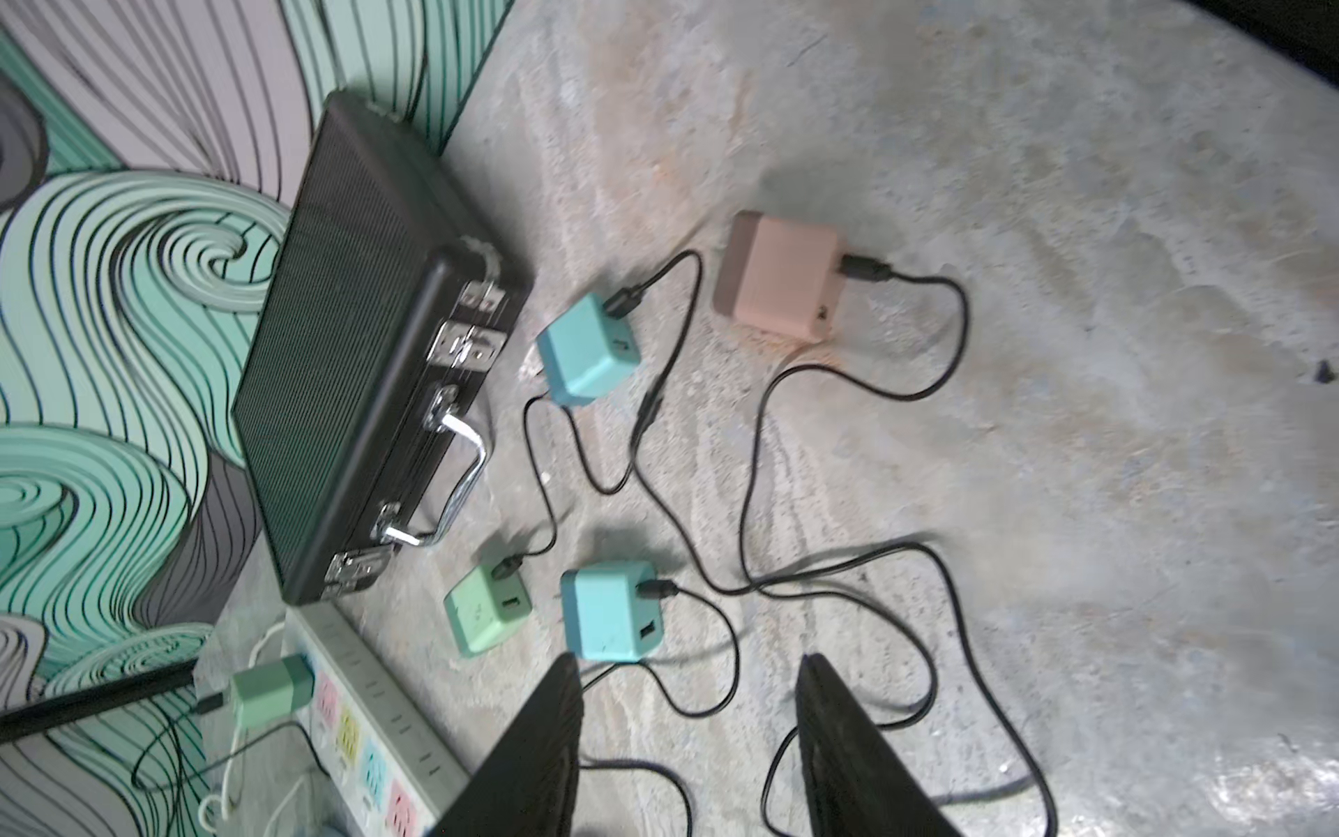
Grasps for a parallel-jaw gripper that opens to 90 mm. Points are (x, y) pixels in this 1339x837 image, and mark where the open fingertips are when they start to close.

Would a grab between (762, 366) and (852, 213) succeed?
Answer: Yes

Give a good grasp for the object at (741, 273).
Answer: [[785, 369], [838, 211]]

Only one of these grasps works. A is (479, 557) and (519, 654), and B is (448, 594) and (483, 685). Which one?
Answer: A

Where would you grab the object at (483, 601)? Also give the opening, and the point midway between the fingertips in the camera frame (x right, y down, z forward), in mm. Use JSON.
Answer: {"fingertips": [[488, 549], [527, 644]], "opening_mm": 62, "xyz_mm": [-110, 107, 297]}

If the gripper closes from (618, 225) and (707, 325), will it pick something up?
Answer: No

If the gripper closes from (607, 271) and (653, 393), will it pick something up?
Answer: Yes

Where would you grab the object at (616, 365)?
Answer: [[607, 281], [646, 387]]

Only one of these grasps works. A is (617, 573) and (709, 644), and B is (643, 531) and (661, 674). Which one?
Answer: B

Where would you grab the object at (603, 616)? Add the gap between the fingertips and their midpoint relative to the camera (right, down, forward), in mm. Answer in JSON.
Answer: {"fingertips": [[660, 671], [660, 541]], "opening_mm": 60, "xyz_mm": [-10, 89, 234]}

